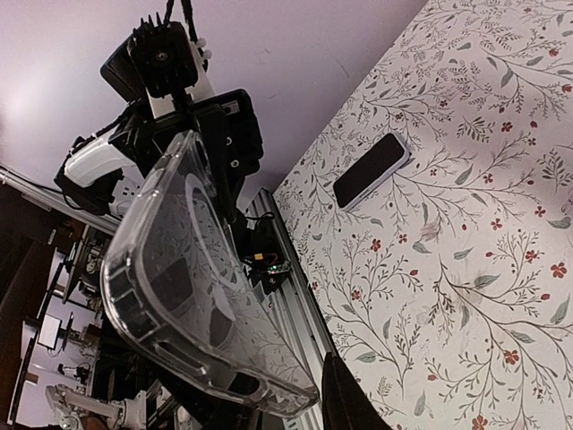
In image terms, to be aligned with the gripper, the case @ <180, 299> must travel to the right.
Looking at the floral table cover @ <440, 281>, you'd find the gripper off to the left in this shot.
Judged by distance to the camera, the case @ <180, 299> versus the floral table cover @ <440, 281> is closer.
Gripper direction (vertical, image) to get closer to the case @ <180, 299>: up.
